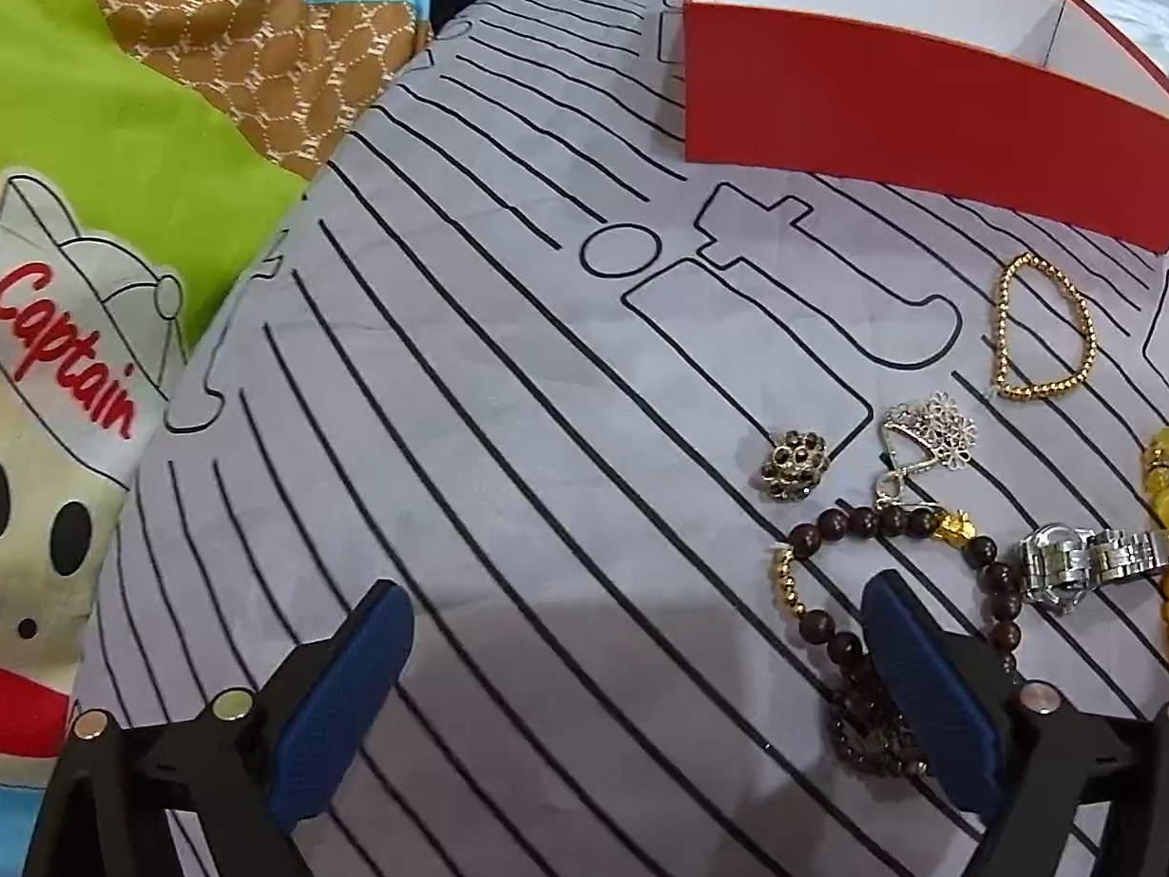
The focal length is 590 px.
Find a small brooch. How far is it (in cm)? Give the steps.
Pixel: (792, 466)
Edges: (777, 500), (811, 431)
Apparent size = √((811 - 777)² + (500 - 431)²) = 77 px
Actual size ≈ 1.8 cm
Depth = focal length × actual size / apparent size = 590 × 1.8 / 77 = 13.8 cm
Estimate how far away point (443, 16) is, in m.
0.329
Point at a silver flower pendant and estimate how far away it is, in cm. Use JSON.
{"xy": [937, 432], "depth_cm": 14.4}
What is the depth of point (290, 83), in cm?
28.6
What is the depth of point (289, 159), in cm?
28.2
